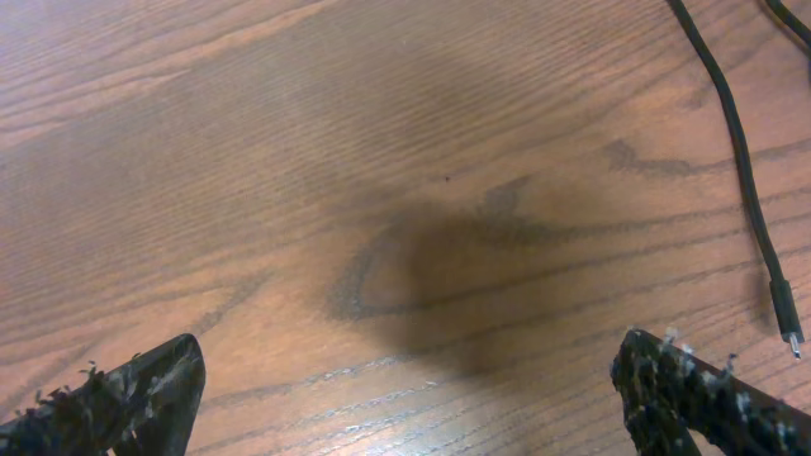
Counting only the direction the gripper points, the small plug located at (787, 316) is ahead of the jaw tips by 8 cm.
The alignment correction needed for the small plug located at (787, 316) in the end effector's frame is 17 cm right and 4 cm down.
